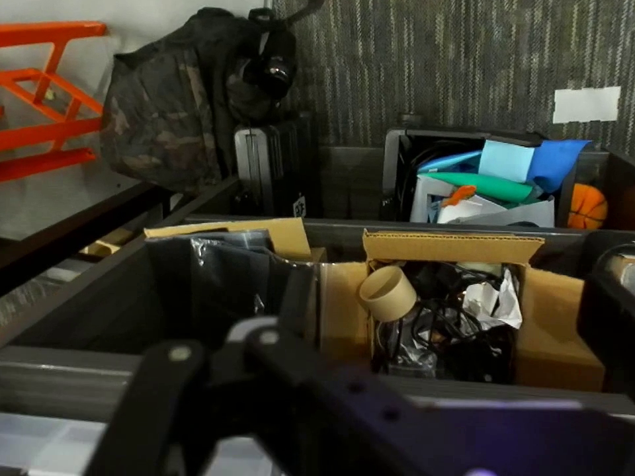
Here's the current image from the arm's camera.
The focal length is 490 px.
Let me check the distance from the open cardboard box at [444, 244] to point [17, 87]. The real-world distance between the open cardboard box at [444, 244] and point [17, 87] is approximately 133.2 cm.
Give the depth of point [264, 227] relative to the camera. The range from the camera to point [264, 227] is 72.0 cm.
Okay, the open cardboard box at [444, 244] versus point [390, 204]: which one's closer to the camera? Between the open cardboard box at [444, 244] and point [390, 204], the one more in the foreground is the open cardboard box at [444, 244].
